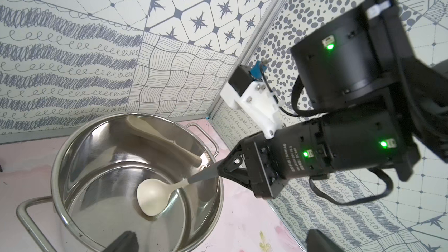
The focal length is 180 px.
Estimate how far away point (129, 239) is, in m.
0.089
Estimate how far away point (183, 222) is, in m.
0.439
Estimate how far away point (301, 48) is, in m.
0.144
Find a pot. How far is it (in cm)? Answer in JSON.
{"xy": [125, 148], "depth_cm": 41.1}
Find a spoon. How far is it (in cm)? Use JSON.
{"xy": [153, 190], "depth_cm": 44.4}
